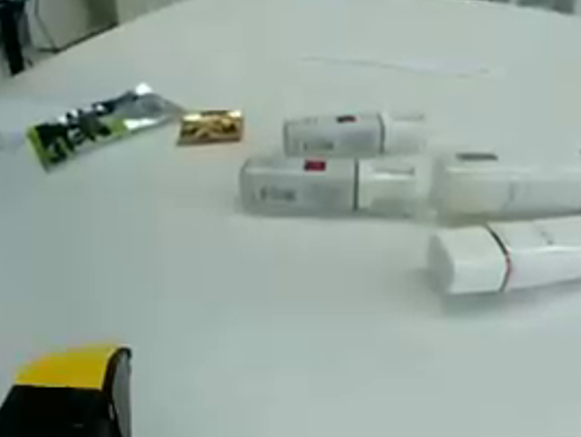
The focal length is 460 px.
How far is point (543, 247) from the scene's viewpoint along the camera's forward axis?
236mm

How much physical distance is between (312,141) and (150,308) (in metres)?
0.192

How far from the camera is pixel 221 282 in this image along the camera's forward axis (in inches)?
10.85

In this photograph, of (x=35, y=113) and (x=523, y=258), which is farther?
(x=35, y=113)

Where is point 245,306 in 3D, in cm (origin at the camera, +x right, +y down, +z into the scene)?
(-2.6, 5.1, 26.0)

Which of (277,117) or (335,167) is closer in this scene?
(335,167)

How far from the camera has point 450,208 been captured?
11.94 inches

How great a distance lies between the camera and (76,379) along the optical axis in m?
0.090

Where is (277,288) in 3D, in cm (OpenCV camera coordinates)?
(-0.8, 4.2, 27.0)

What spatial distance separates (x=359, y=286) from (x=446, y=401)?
89mm

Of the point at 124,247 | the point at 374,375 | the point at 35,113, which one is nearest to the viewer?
the point at 374,375

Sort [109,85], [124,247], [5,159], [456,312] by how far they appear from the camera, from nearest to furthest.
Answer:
1. [456,312]
2. [124,247]
3. [5,159]
4. [109,85]

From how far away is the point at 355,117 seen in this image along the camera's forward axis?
1.235 ft

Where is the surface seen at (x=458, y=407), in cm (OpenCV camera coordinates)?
(7.8, 9.4, 19.7)

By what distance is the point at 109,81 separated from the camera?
57.9 cm

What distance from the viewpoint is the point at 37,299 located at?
263mm

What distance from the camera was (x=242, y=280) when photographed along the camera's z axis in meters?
0.277

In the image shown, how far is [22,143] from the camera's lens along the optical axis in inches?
17.32

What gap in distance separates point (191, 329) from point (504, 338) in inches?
6.73

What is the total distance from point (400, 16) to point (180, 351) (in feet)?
2.619

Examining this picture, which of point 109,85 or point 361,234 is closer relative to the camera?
point 361,234

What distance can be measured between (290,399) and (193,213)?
0.167 metres

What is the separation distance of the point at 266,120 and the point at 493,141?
0.734 feet
